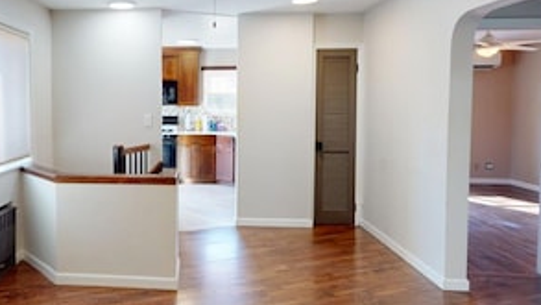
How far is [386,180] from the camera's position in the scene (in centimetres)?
476

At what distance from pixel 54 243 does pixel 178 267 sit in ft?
3.31

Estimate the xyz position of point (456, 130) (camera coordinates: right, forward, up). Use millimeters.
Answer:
(1245, 3559, 181)

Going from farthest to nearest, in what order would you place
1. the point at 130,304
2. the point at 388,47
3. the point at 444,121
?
the point at 388,47 → the point at 444,121 → the point at 130,304

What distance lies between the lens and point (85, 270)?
125 inches

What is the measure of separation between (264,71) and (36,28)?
249cm

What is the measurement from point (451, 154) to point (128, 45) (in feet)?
9.73

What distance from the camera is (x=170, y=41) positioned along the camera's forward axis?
6.56 meters

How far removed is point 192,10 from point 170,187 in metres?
2.12

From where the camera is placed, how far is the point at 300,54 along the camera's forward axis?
4991 millimetres

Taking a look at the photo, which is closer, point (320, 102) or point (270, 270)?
point (270, 270)

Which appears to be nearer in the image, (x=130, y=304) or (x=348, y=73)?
(x=130, y=304)

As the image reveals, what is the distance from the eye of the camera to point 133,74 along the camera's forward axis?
166 inches

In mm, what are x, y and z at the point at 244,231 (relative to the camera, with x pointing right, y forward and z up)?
(-350, 4873, -853)

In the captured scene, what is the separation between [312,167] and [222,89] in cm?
331

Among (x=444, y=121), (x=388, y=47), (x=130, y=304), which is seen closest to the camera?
(x=130, y=304)

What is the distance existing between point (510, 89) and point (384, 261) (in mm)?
5513

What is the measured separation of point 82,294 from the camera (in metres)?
2.99

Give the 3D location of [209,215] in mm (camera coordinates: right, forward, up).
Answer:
(-826, 5475, -779)

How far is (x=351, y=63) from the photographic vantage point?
5190 mm

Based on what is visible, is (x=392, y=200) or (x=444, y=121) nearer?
(x=444, y=121)

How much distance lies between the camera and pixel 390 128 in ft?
15.2

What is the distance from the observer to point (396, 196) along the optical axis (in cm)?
455
